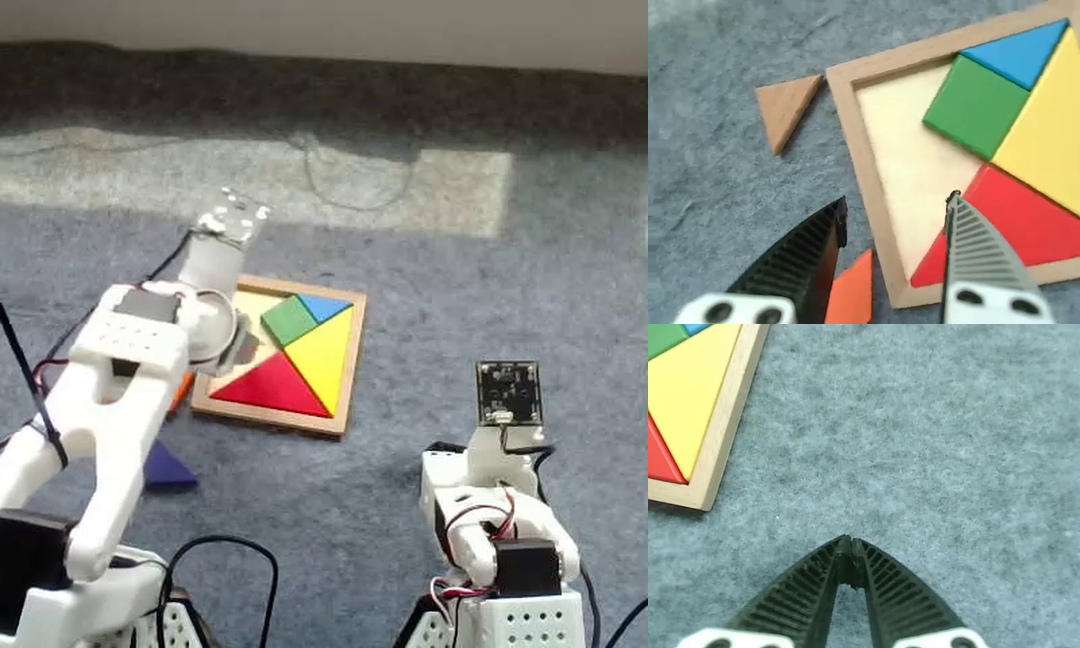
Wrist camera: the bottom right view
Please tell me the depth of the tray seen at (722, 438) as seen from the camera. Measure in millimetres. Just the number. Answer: 146
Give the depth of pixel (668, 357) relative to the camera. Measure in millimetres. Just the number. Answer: 154
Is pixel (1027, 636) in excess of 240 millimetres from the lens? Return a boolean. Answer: false
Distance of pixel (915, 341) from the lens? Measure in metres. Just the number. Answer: 0.162
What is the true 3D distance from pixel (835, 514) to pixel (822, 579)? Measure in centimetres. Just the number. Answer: 4.6
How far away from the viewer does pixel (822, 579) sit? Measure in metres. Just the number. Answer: 0.101
